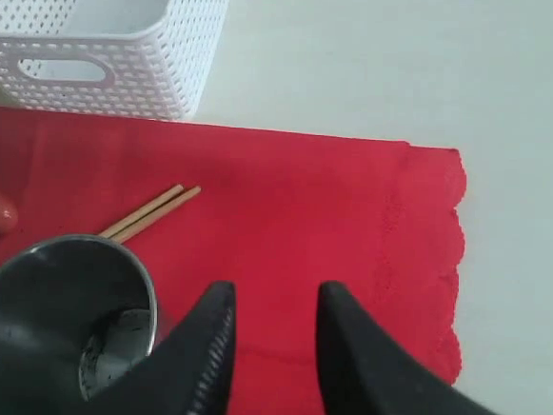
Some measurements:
Is the point at 380,348 less than 120 mm from the camera? Reply YES or NO. YES
Range to the point at 191,135, in mm? 300
depth of the point at 393,8
(in mm) 361
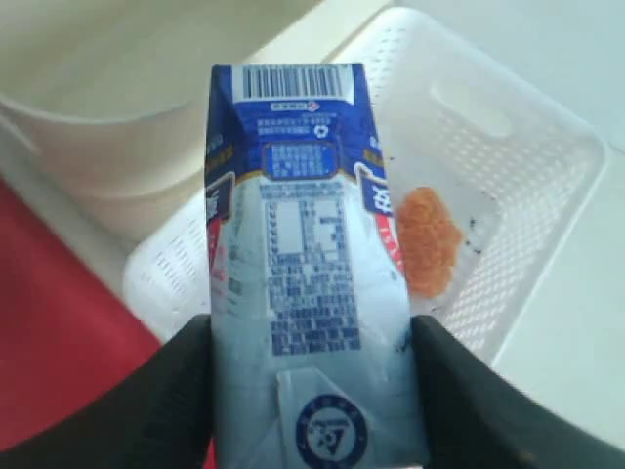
Is the point at 247,171 less than 200 mm from the camera? Reply YES or NO. YES
Range to the point at 160,281, in mm? 223
depth of the point at 264,39
(in mm) 357
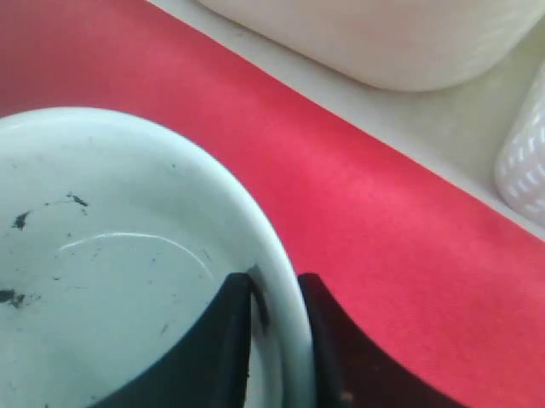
Is the point at 484,52 less than 200 mm from the camera? Reply YES or NO. YES
Range to the point at 421,327, in mm? 133
depth of the point at 64,29
(in mm) 170
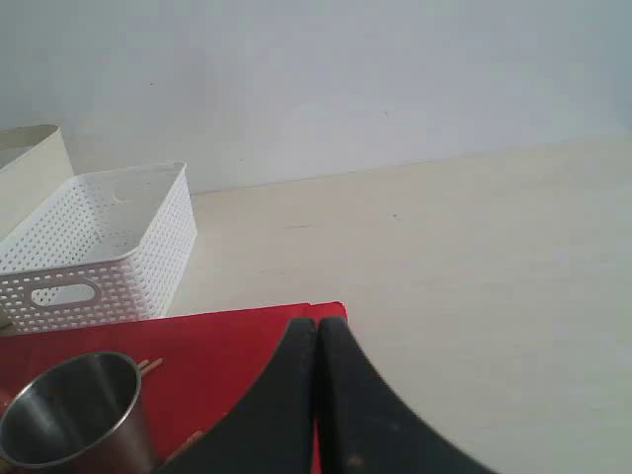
Is the point at 179,197 less than 800 mm from the camera? Reply YES or NO. YES
Range to the point at 212,138, in mm? 672
depth of the point at 483,198
(in mm) 583
